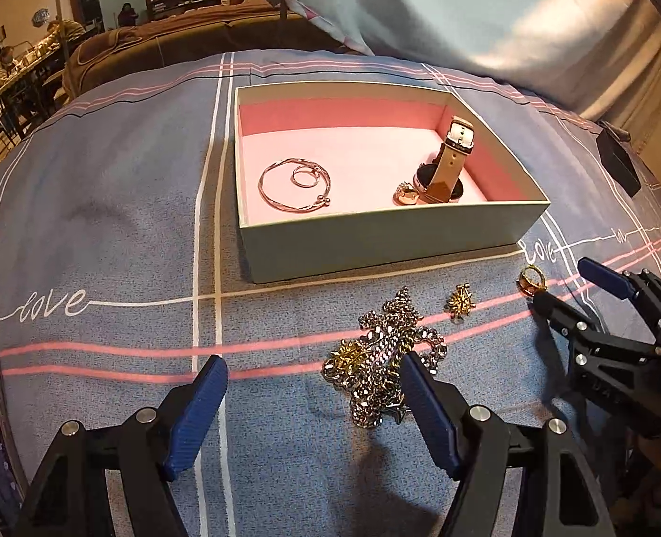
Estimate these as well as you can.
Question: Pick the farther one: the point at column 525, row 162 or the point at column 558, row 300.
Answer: The point at column 525, row 162

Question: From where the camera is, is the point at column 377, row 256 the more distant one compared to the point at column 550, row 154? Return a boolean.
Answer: False

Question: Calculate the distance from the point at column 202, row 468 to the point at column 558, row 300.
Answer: 22.6 cm

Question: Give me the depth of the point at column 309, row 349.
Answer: 14.2 cm

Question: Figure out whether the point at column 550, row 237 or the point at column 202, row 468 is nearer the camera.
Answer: The point at column 202, row 468

